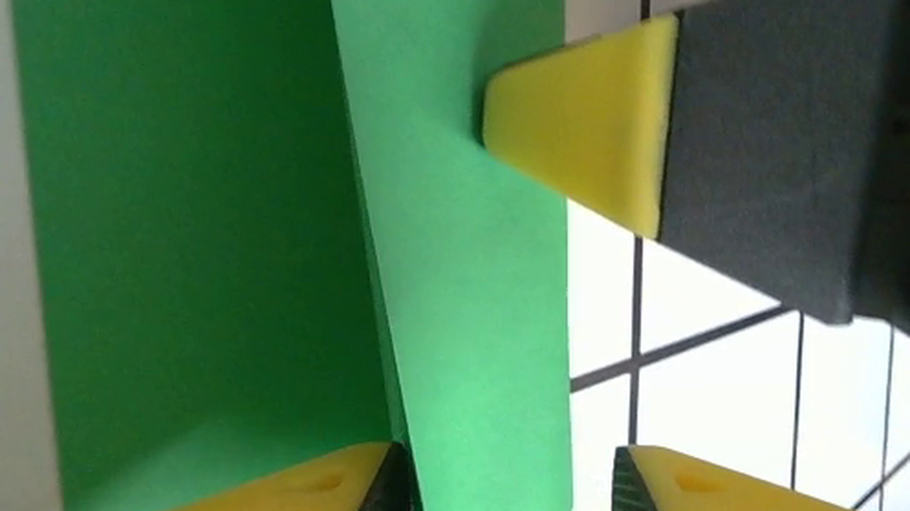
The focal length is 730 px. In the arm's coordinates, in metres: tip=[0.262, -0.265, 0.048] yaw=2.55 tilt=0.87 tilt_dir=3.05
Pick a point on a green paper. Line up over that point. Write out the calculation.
Green paper: at (207, 299)
Spot straight below the gripper: (339, 403)
Gap right in the picture ≈ -0.021 m
Gap up in the picture ≈ 0.021 m
Picture right, in the arm's axes = (cos(yaw), sin(yaw)) = (cos(2.55), sin(2.55)) = (-0.830, 0.558)
Picture up, in the arm's axes = (-sin(yaw), cos(yaw)) = (-0.558, -0.830)
Move = gap right · picture right + gap up · picture up = -0.021 · (-0.830, 0.558) + 0.021 · (-0.558, -0.830) = (0.006, -0.029) m
New position = tip + move = (0.262, -0.265) + (0.006, -0.029) = (0.268, -0.294) m
Length of the move = √(0.006² + (-0.029)²) = 0.030 m
Lined up before moving (within 0.02 m)? 0.030 ≥ 0.02, so no
